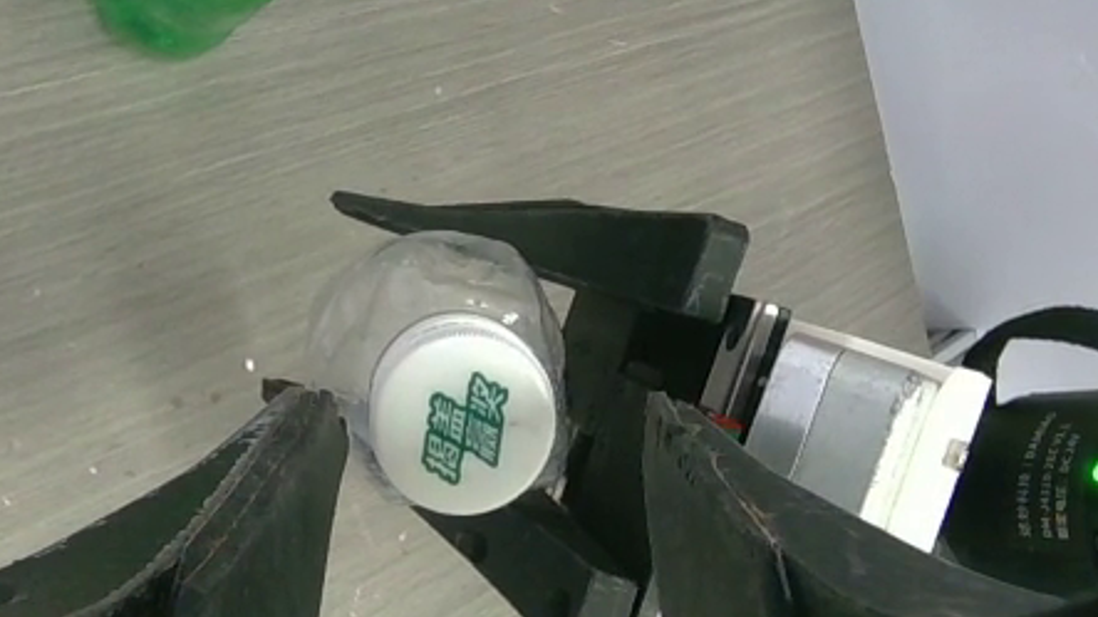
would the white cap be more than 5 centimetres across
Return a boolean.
False
